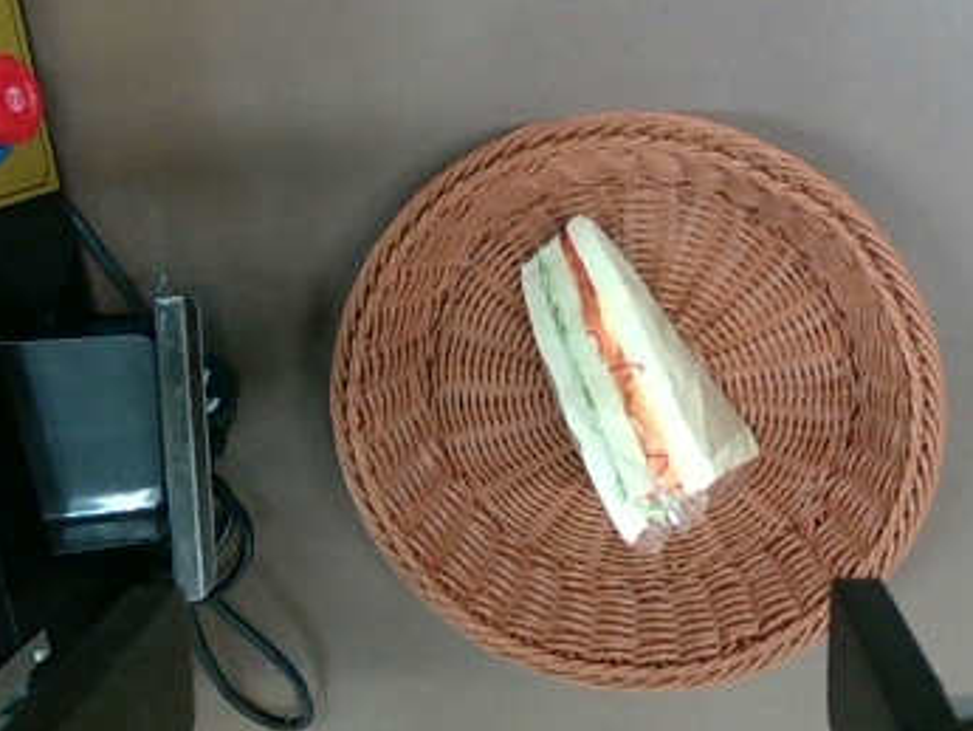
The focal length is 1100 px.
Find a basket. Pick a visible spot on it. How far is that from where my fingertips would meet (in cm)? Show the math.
Where the fingertips would meet: pixel (572, 582), depth ≈ 16.3 cm
Basket: pixel (452, 444), depth ≈ 57.4 cm
Forward = object depth - fingertip depth = 57.4 - 16.3 = 41.1 cm
Right of the fingertips ≈ -9.3 cm
Down from the fingertips ≈ 5.9 cm
Total distance = √(forward² + right² + down²) = √(41.1² + (-9.3)² + 5.9²) = 42.6 cm
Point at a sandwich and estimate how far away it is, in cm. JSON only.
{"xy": [633, 379], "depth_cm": 46.9}
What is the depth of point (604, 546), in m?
0.582
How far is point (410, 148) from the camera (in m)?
0.555
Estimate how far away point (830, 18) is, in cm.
52.6
